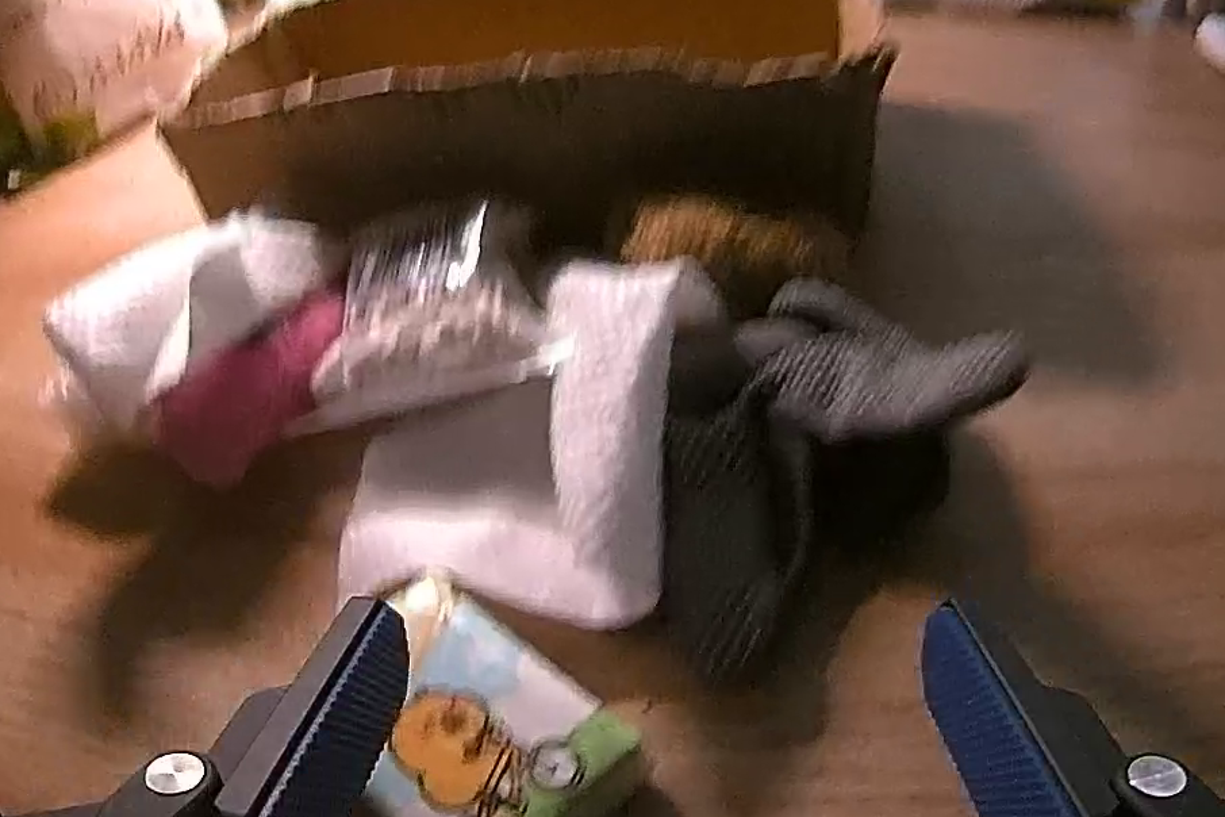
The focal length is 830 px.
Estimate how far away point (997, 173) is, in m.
0.302
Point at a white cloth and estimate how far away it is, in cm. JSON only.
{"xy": [191, 294], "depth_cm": 20.4}
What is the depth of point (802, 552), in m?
0.183
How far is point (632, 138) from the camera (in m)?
0.252
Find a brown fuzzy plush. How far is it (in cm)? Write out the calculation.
Location: (747, 250)
Edge pixels: (615, 240), (846, 278)
Span in the image = sqrt((846 - 615)^2 + (278 - 240)^2) = 234 px
Physical span: about 6.7 cm
Distance = focal length * physical span / span in the image = 830 * 6.7 / 234 = 23.8 cm
